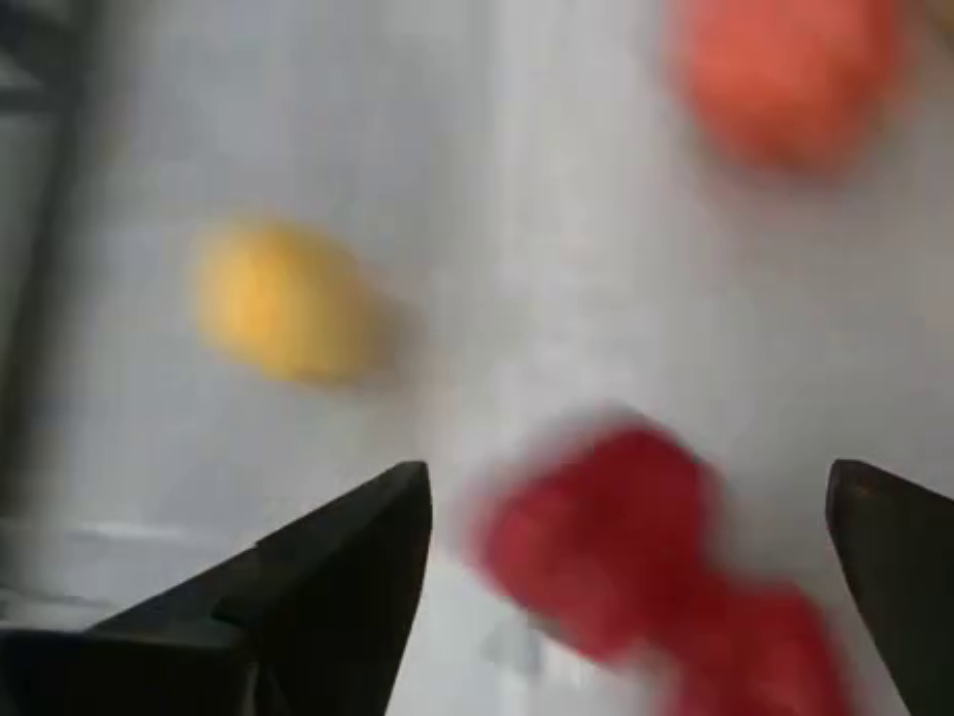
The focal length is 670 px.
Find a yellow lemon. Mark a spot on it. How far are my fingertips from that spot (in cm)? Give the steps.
Where the fingertips would meet: at (629, 495), depth ≈ 11.0 cm
Yellow lemon: at (286, 307), depth ≈ 23.5 cm
Forward = object depth − fingertip depth = 23.5 − 11.0 = 12.5 cm
Right of the fingertips ≈ -10.9 cm
Down from the fingertips ≈ -4.4 cm
Total distance = √(forward² + right² + down²) = √(12.5² + (-10.9)² + (-4.4)²) = 17.2 cm
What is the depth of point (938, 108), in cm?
25.7
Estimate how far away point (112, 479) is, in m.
0.274
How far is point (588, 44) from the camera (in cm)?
28.5
